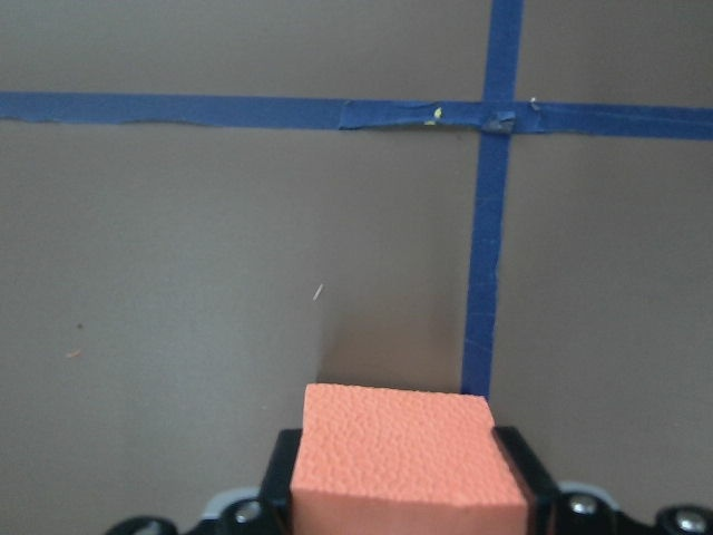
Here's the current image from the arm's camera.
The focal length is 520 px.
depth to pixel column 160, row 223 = 177mm
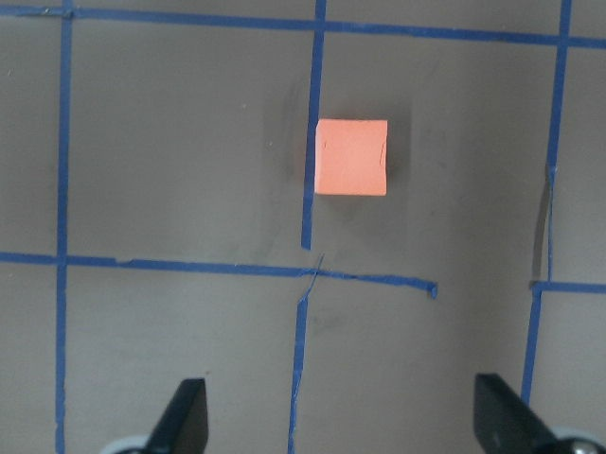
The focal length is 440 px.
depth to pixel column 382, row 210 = 439mm
